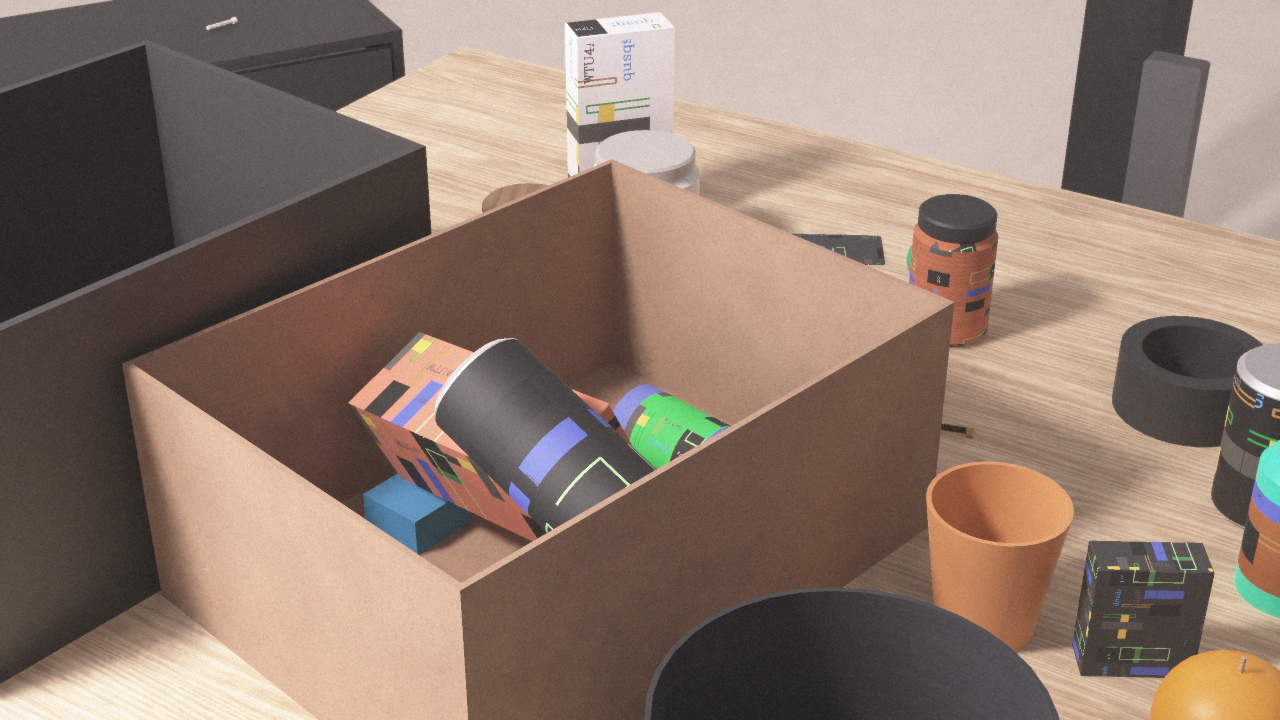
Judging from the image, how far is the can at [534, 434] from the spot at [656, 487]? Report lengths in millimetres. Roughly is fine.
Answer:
approximately 71 millimeters
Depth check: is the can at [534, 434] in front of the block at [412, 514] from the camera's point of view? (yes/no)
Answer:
yes
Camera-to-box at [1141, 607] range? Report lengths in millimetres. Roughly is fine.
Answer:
approximately 1028 millimeters
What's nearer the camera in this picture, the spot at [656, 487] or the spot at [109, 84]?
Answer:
the spot at [656, 487]
